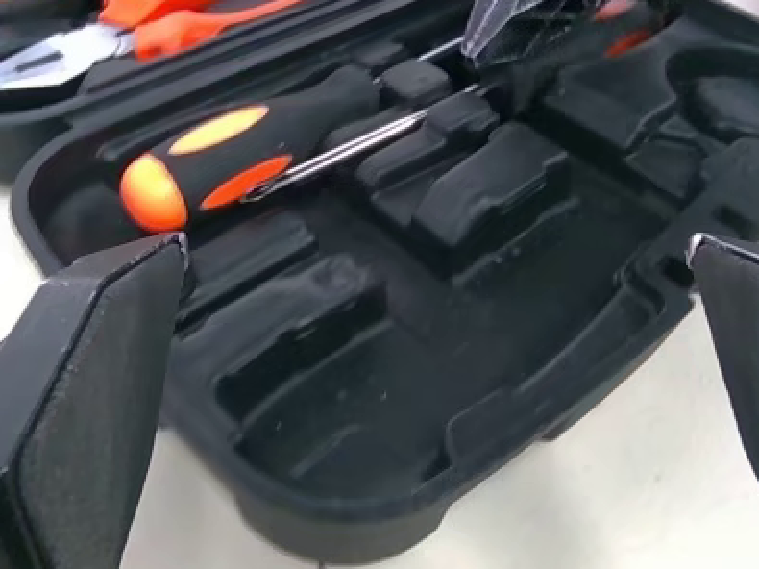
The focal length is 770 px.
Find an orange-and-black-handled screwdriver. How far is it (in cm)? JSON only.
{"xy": [195, 175], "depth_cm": 20.2}
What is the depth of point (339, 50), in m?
0.25
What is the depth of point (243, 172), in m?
0.21
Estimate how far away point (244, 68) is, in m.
0.23
